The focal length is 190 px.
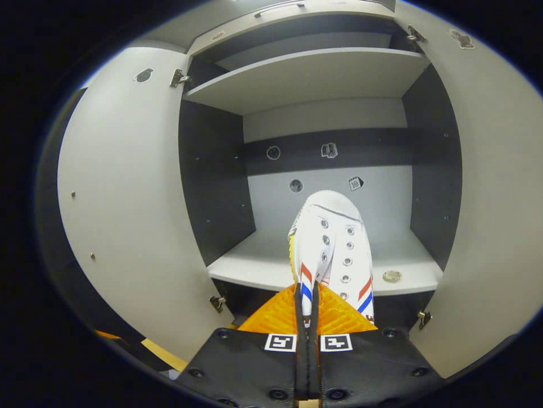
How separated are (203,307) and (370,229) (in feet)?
1.648

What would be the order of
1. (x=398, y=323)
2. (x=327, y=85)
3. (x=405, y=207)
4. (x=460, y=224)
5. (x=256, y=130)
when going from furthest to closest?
1. (x=256, y=130)
2. (x=405, y=207)
3. (x=327, y=85)
4. (x=398, y=323)
5. (x=460, y=224)

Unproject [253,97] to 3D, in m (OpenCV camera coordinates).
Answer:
(-0.061, -0.312, 0.394)

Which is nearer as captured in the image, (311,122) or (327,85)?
(327,85)

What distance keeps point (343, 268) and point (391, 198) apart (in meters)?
0.397

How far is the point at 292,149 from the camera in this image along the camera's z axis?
1.665 ft

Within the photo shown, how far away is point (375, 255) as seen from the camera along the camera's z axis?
0.315 metres

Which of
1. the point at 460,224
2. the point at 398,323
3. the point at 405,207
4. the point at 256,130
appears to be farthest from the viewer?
the point at 256,130

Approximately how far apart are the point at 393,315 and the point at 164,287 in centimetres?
49.4

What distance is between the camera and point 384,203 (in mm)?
431

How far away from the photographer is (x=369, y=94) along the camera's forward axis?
0.350m

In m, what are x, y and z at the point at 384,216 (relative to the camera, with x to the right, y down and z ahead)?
(0.318, 0.039, 0.438)

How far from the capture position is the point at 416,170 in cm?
34.0

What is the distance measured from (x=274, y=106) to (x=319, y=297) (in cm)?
55.5

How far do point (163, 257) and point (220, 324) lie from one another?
26.0cm

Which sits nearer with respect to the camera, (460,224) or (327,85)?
(460,224)

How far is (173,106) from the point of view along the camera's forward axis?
0.937ft

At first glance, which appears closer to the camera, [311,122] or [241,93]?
[241,93]

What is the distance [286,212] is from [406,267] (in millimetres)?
391

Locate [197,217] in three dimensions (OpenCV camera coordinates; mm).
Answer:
(-167, 33, 376)

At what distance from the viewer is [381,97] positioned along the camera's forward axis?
356 millimetres

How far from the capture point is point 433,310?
0.510ft

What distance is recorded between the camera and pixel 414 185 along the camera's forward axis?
358 mm
